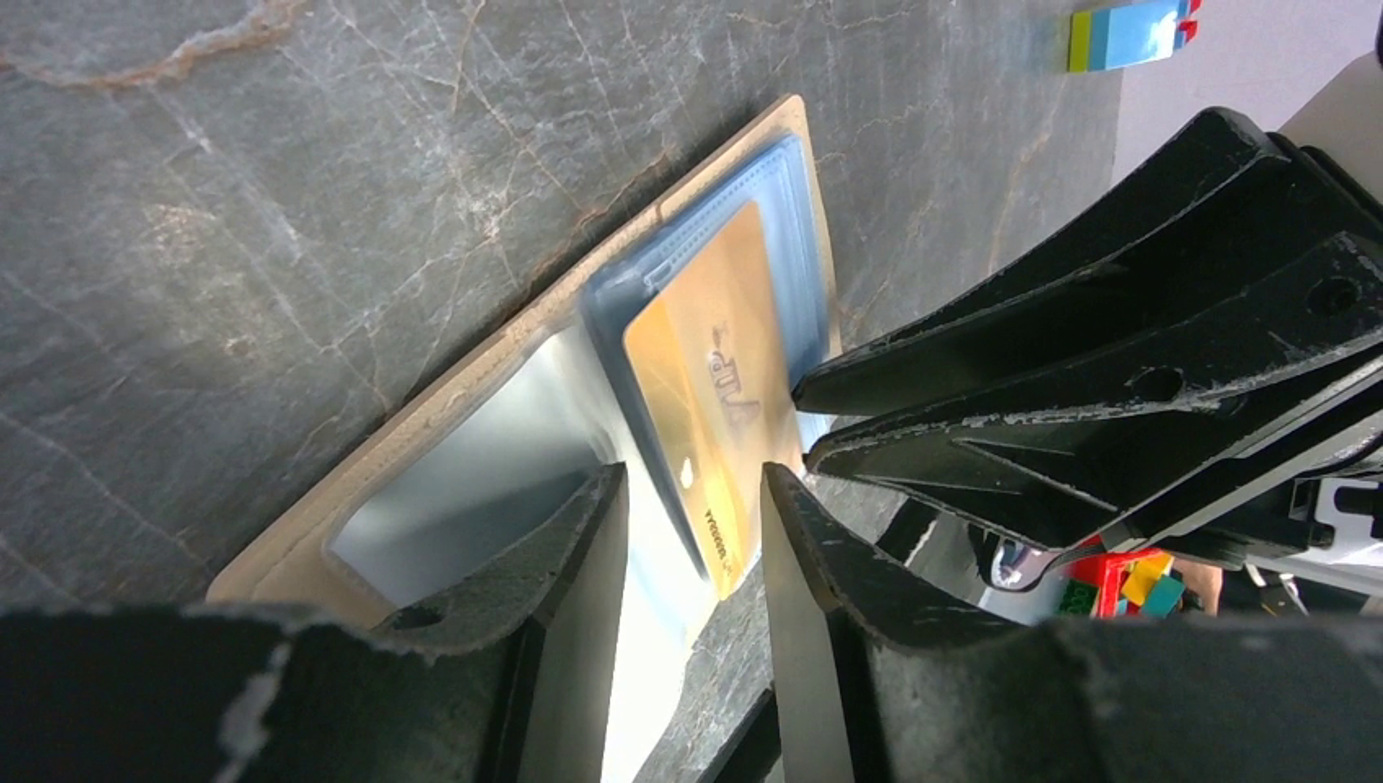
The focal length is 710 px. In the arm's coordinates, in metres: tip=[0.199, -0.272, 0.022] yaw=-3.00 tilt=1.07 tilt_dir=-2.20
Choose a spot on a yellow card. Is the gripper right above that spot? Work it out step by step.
Yellow card: at (703, 341)
Where the gripper would land: (664, 474)
Gap right in the image ≈ 0.011 m
Gap up in the image ≈ 0.028 m
Image right, in the arm's axes = (cos(yaw), sin(yaw)) = (cos(-3.00), sin(-3.00)) = (-0.990, -0.141)
Image up, in the arm's axes = (-sin(yaw), cos(yaw)) = (0.141, -0.990)
Move = gap right × image right + gap up × image up = 0.011 × (-0.990, -0.141) + 0.028 × (0.141, -0.990) = (-0.007, -0.029) m
New position = tip + move = (0.199, -0.272) + (-0.007, -0.029) = (0.192, -0.301) m
Length of the move = √((-0.007)² + (-0.029)²) = 0.030 m
Lined up (within 0.02 m)? 0.030 ≥ 0.02, so no
